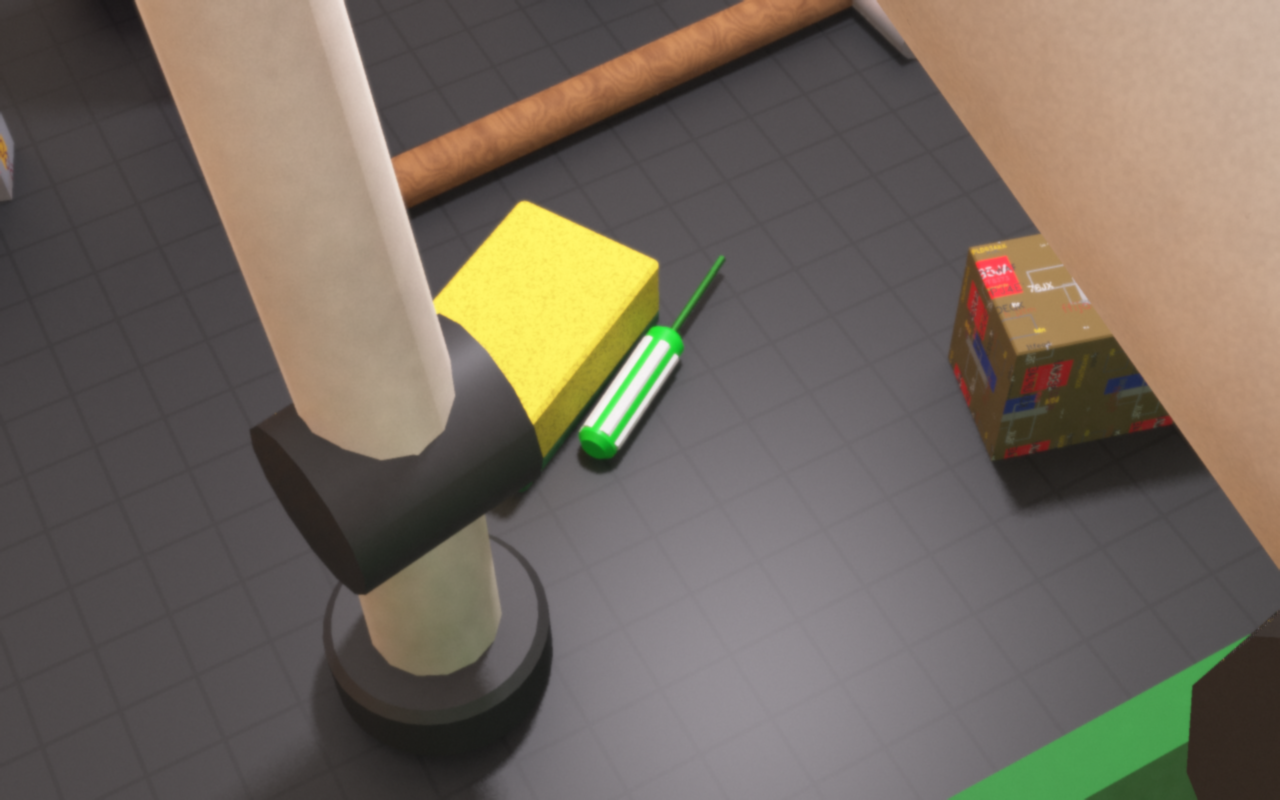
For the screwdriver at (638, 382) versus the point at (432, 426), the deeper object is the screwdriver at (638, 382).
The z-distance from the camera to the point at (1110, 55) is 16.6 cm.
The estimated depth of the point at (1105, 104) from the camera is 16.8 cm.
